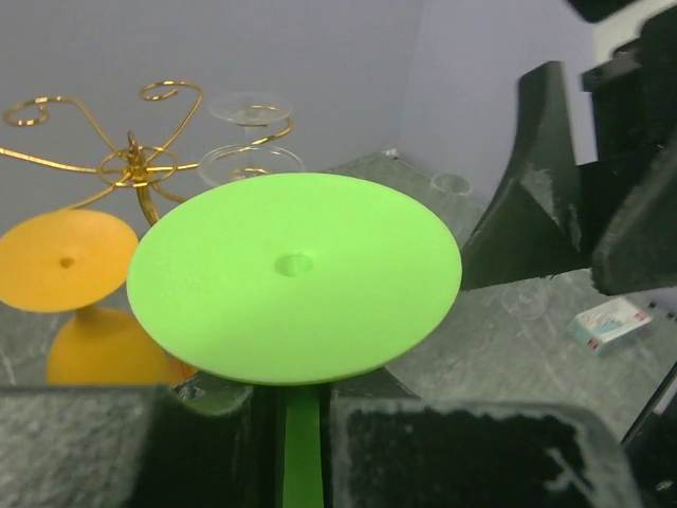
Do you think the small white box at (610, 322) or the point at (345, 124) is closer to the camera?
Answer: The small white box at (610, 322)
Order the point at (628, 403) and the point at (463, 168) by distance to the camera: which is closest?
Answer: The point at (628, 403)
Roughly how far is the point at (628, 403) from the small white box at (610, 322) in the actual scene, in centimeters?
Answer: 12.1 cm
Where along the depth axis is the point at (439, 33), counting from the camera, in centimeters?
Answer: 92.1 cm
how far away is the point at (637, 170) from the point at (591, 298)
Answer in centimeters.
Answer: 64.1 cm
